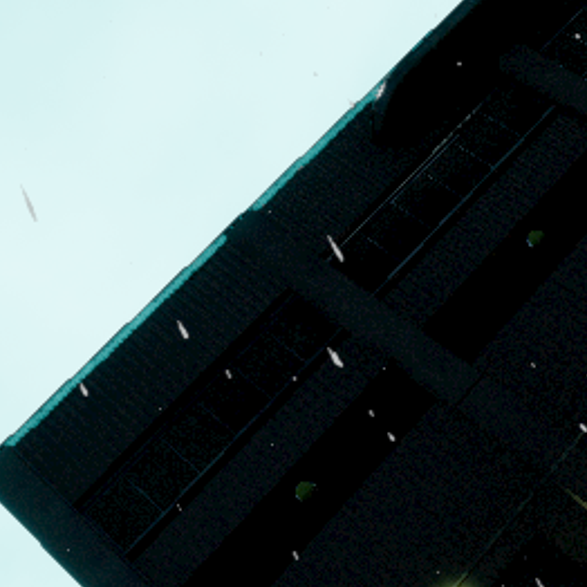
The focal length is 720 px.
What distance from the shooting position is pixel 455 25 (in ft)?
63.2

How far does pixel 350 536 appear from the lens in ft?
47.2

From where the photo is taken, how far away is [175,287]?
745 inches

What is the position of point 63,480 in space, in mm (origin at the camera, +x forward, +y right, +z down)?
(17007, -5069, 4349)

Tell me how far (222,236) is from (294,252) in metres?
1.94

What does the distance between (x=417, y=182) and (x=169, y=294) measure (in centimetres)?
675

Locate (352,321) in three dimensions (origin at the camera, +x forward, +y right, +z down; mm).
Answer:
(16888, 1417, 724)

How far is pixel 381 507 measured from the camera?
14.5 metres

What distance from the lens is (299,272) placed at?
59.1 feet

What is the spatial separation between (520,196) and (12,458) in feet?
43.8

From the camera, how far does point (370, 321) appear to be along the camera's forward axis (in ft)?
55.0

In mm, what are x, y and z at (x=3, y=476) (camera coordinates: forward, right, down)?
(17259, -6380, 4270)

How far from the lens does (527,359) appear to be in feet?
50.5

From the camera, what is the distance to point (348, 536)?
14.4m

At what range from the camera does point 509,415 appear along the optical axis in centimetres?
1460
